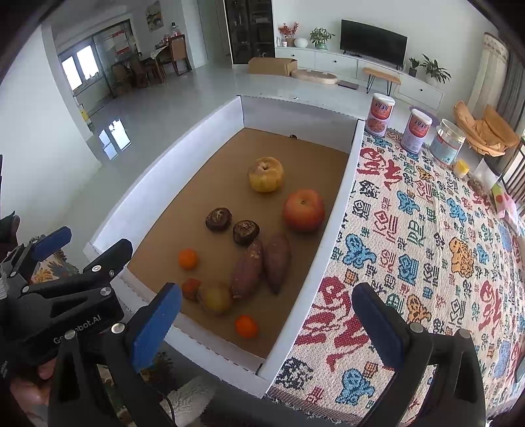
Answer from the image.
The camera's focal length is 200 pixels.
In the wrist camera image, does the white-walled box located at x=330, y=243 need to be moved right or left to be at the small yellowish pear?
left
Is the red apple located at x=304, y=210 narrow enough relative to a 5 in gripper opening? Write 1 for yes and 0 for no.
1
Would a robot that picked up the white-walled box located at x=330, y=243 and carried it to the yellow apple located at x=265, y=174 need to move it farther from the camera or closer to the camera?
farther
